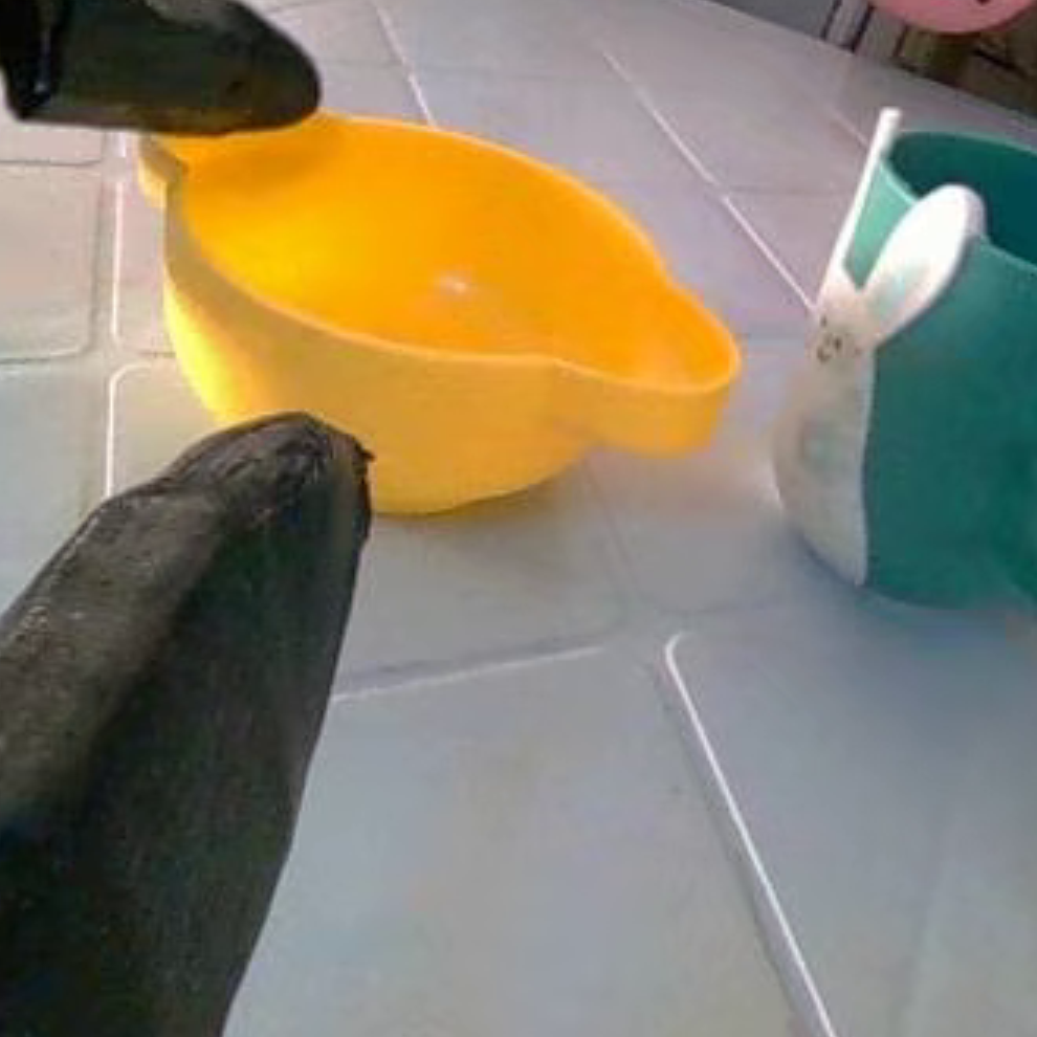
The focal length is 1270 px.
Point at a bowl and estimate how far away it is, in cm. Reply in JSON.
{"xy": [419, 300], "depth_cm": 32.3}
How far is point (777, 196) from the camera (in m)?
0.509
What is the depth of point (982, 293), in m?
0.243
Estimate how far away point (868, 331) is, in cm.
26.4
